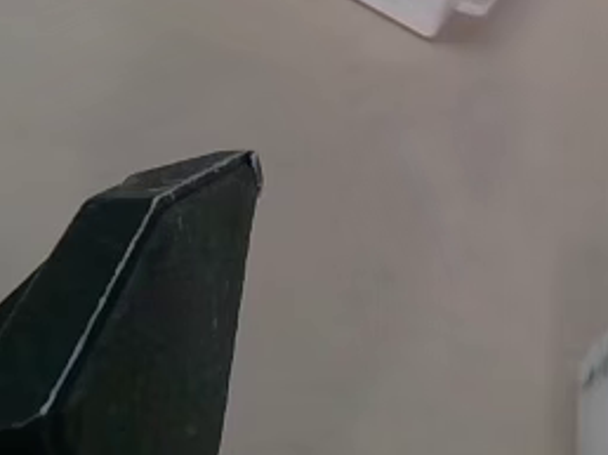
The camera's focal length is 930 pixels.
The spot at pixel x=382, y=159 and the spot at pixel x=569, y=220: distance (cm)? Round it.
Roughly 5 cm in a straight line.
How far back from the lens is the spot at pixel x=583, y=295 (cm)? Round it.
Roughly 23 cm.
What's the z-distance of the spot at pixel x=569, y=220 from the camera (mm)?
Around 239 mm.
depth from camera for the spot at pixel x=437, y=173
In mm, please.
Somewhere near 241 mm.
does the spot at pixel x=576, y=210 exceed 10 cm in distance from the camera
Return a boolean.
True
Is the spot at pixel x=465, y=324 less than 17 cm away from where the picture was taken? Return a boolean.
False
